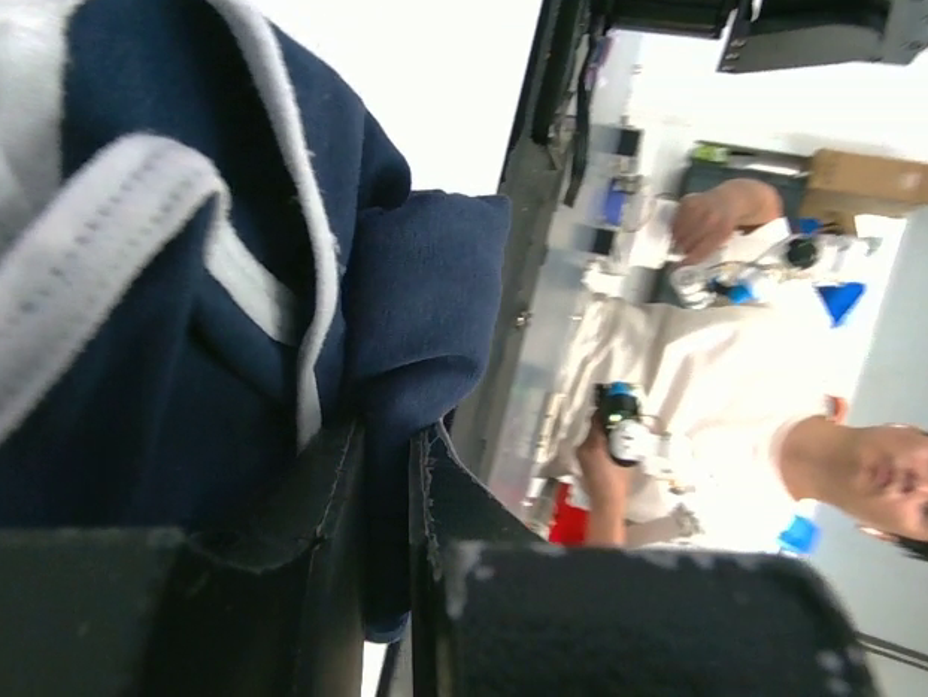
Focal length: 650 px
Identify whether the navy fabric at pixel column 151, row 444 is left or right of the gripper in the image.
left
